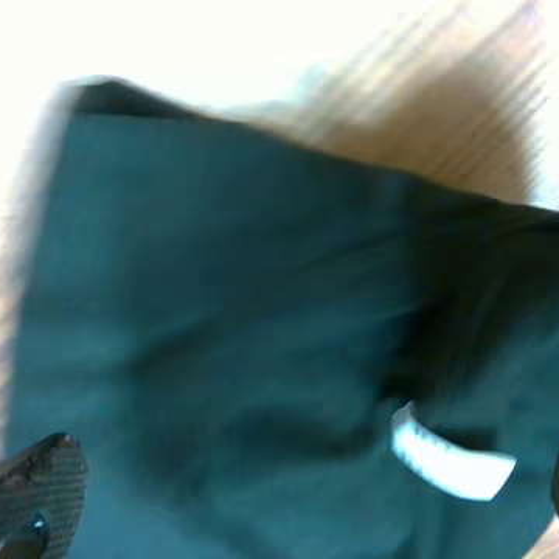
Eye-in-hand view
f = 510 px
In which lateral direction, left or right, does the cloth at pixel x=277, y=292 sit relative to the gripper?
Left.
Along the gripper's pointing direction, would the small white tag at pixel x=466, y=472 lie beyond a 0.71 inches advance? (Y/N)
Y.
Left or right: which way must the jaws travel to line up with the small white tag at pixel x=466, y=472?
Right.
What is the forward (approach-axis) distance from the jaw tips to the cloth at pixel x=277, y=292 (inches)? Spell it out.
Three inches.
